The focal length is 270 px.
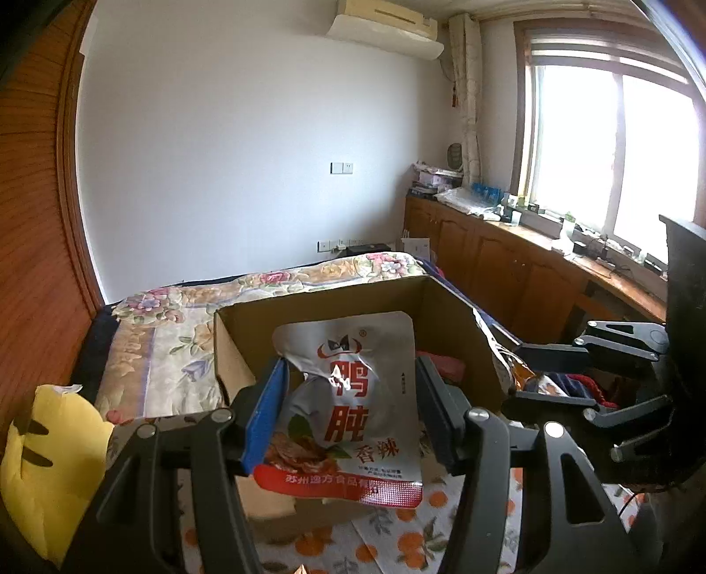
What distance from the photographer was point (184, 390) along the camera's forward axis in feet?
1.90

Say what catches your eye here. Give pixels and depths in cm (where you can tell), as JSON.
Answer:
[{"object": "yellow cushion", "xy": [49, 464]}, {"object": "open cardboard box", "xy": [318, 314]}, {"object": "floral cover", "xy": [177, 318], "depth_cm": 82.4}]

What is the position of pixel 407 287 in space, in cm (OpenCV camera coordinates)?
(8.0, -0.8, 38.2)

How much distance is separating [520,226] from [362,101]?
137.7cm

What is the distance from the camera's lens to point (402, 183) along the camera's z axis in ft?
6.70

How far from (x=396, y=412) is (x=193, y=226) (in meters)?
1.87

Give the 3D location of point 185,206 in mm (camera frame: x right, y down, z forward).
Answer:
(-1079, -563, 1466)

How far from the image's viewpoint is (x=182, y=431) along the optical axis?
0.07 metres

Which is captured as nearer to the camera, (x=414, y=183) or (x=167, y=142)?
(x=167, y=142)

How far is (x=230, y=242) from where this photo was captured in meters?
1.72

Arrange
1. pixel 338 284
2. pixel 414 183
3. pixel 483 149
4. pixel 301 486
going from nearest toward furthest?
pixel 301 486 < pixel 338 284 < pixel 483 149 < pixel 414 183

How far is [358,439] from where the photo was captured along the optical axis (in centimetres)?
9.7

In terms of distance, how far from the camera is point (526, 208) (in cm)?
148.7

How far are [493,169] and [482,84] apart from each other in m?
0.71

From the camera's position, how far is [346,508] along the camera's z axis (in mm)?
206

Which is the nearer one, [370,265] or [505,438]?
[505,438]

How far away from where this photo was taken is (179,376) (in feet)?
2.01

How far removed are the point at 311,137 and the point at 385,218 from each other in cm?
88.3
